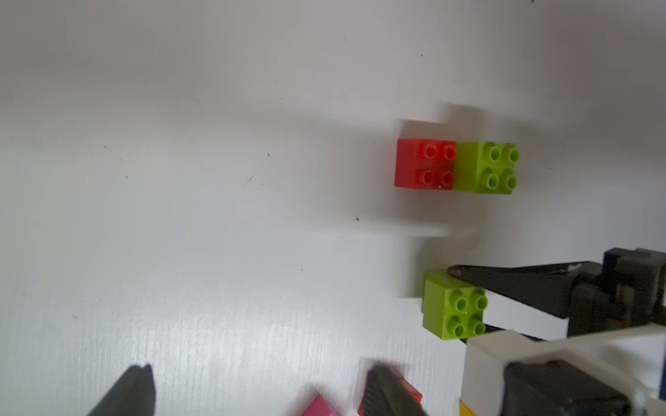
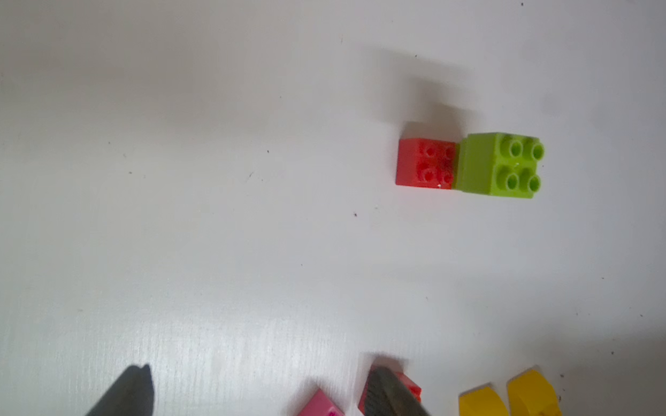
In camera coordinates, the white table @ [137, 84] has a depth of 0.183 m.
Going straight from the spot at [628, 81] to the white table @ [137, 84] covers 0.436 m.
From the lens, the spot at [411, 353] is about 0.300 m away.
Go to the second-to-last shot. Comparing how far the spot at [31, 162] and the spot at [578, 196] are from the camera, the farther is the spot at [578, 196].
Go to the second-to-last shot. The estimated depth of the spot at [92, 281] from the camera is 0.180 m.
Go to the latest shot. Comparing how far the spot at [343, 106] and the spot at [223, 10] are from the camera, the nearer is the spot at [223, 10].
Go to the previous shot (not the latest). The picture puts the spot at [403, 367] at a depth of 0.295 m.
